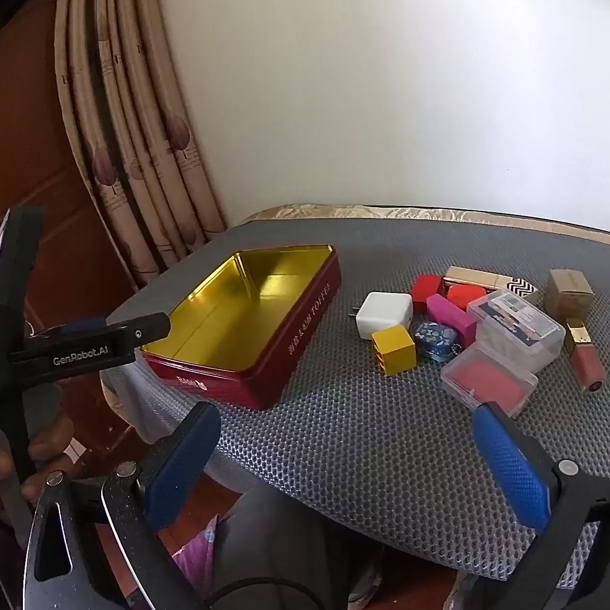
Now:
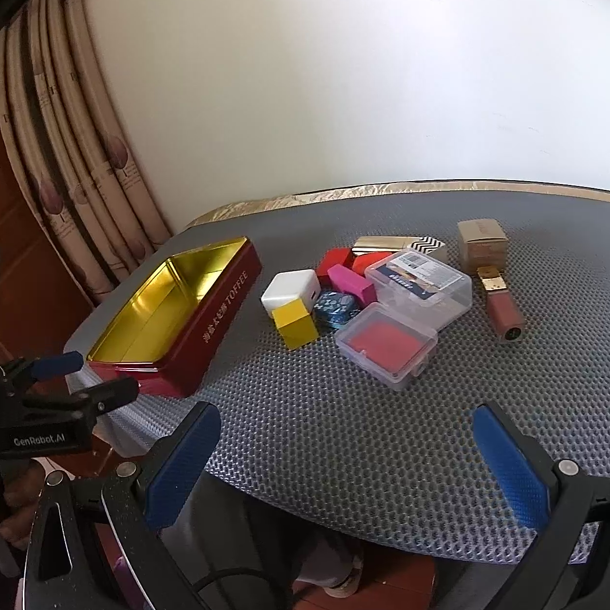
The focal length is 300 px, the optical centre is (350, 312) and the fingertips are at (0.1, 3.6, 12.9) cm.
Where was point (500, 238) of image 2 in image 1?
[588, 293]
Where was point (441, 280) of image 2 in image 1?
[541, 328]
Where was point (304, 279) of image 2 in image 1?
[403, 304]
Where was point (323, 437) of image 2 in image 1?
[421, 468]
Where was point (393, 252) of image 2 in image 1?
[487, 289]
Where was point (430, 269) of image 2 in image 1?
[530, 315]
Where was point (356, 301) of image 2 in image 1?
[458, 336]
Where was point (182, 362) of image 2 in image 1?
[267, 374]
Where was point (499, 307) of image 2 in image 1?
[585, 360]
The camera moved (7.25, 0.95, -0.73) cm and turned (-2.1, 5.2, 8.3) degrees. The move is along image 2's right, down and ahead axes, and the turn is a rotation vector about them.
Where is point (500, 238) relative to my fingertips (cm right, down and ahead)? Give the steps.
Same point in image 1: (588, 293)
Lens distortion: too large to triangulate
Depth by eye ≈ 26.7 cm
Right of the camera ≈ 15.0 cm
Down from the camera ≈ -7.4 cm
Offset = (right, down, depth) - fingertips = (15.0, -7.4, 26.7) - (0.1, 3.6, 12.9) = (14.9, -11.0, 13.8) cm
Between the fingers? no
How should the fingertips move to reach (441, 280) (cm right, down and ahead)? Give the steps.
Same point in image 1: (541, 328)
Lens distortion: too large to triangulate
Depth by eye ≈ 26.0 cm
Right of the camera ≈ 8.2 cm
Down from the camera ≈ -2.9 cm
Offset = (right, down, depth) - fingertips = (8.2, -2.9, 26.0) - (0.1, 3.6, 12.9) = (8.1, -6.5, 13.1) cm
Between the fingers? no
